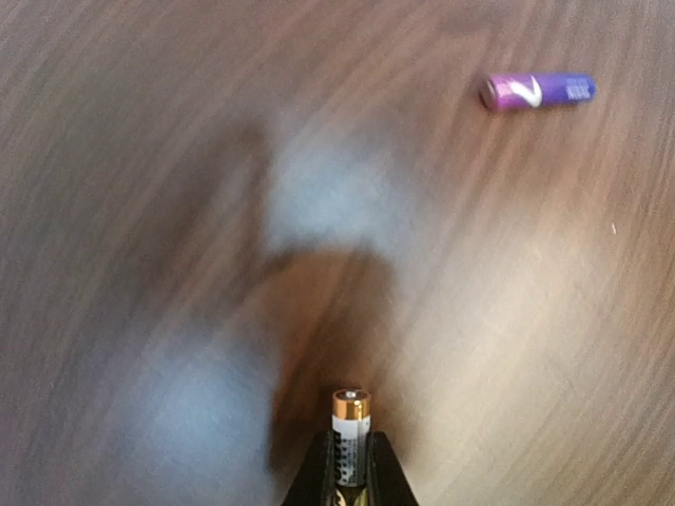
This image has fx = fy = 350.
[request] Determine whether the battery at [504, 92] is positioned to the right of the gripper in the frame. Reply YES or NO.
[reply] YES
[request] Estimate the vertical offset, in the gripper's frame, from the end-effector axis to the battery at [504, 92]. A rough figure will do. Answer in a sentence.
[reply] The up/down offset of the battery at [504, 92] from the tool axis, in the end effector's frame, is 96 mm up.
